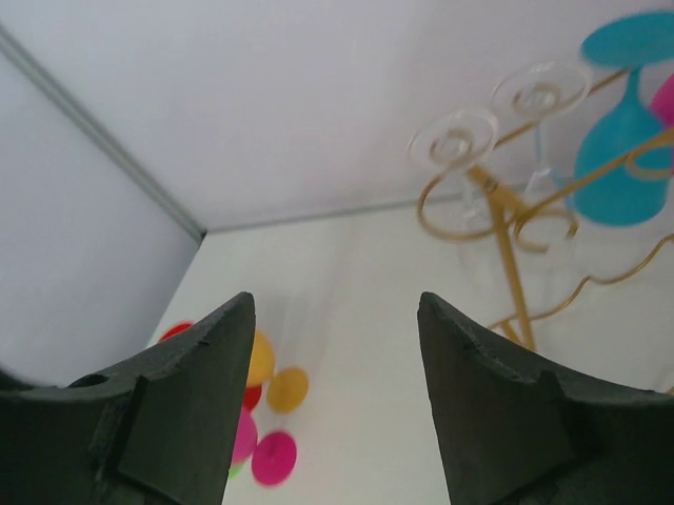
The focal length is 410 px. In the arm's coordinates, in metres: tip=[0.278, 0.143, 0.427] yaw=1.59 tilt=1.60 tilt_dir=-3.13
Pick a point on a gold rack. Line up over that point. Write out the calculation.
Gold rack: at (509, 210)
Going straight down, the gripper lands at: (497, 498)
Error right in the image ≈ 0.079 m
Error up in the image ≈ 0.121 m
Image right, in the arm's axes = (cos(yaw), sin(yaw)) = (cos(1.59), sin(1.59)) = (-0.019, 1.000)
Image up, in the arm's axes = (-sin(yaw), cos(yaw)) = (-1.000, -0.019)
Move = error right · image right + error up · image up = 0.079 · (-0.019, 1.000) + 0.121 · (-1.000, -0.019) = (-0.123, 0.077) m
Goal = tip + move = (0.278, 0.143) + (-0.123, 0.077) = (0.155, 0.220) m
Distance to move = √((-0.123)² + 0.077²) = 0.145 m
Lined up to begin with (within 0.02 m)? 0.145 ≥ 0.02, so no
